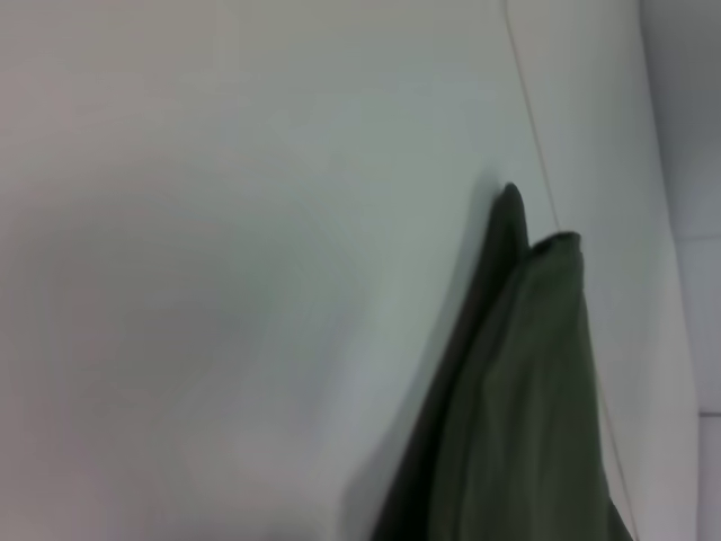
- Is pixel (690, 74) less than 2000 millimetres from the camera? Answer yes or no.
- Yes
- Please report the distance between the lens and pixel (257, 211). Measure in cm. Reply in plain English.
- The camera sees pixel (257, 211) at a depth of 16.6 centimetres.
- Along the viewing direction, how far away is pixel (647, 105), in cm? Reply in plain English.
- In camera coordinates, pixel (647, 105) has a depth of 88.0 centimetres.
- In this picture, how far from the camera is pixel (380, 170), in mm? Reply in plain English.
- Seen from the camera, pixel (380, 170) lies at a depth of 228 millimetres.
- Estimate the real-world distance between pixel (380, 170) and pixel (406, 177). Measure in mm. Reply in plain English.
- The actual distance between pixel (380, 170) and pixel (406, 177) is close to 21 millimetres.
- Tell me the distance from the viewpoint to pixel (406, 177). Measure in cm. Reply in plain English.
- Along the camera's viewing axis, pixel (406, 177) is 24.6 centimetres out.
